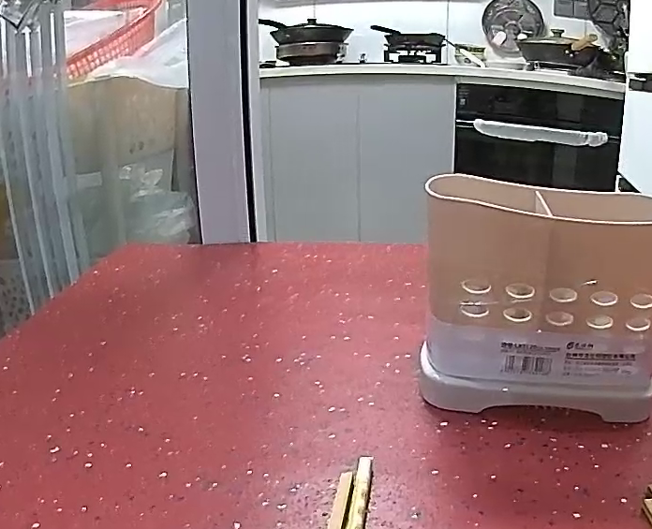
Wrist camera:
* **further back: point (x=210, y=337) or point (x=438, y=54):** point (x=438, y=54)
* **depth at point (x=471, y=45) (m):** 2.340
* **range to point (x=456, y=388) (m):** 0.333
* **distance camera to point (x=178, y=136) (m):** 0.917
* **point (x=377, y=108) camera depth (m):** 2.055
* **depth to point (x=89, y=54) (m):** 0.806
